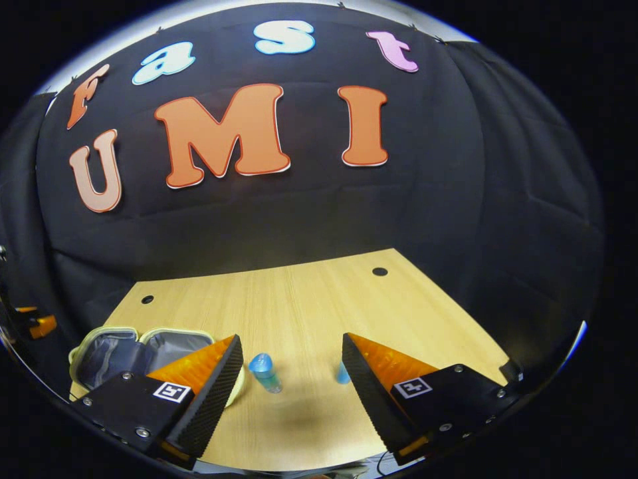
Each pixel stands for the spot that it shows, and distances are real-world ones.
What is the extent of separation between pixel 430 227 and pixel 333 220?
1.420 ft

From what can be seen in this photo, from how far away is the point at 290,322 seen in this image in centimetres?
50.4

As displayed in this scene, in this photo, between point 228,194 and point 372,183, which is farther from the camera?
point 372,183

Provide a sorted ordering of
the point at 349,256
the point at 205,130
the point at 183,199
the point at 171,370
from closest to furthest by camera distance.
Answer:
the point at 171,370 → the point at 205,130 → the point at 183,199 → the point at 349,256

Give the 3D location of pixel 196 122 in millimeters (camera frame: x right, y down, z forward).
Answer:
(-306, -359, 414)

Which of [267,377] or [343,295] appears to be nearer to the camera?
[267,377]

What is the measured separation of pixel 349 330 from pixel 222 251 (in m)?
0.481

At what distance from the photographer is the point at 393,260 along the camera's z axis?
76.3 cm

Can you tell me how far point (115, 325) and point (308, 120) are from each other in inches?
36.75

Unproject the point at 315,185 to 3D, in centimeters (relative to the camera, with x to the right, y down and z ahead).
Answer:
(-0.7, -18.2, 61.4)

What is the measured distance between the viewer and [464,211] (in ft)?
2.227

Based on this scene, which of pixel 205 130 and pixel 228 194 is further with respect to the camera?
pixel 228 194

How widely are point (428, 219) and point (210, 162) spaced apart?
2.639 ft

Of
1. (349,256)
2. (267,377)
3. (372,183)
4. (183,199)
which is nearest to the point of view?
(267,377)

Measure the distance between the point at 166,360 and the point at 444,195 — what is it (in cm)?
107.1

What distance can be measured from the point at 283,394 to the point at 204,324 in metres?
0.315

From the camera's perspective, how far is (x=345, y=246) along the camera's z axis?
76.4cm

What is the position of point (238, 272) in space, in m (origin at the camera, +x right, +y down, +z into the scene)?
(-0.284, 0.134, 0.716)

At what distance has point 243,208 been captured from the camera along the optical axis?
1.944 ft

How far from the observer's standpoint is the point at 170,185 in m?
0.484

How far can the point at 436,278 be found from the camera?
0.857 metres

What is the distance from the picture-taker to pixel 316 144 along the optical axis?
54.8cm

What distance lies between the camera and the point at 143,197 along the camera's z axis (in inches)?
18.63
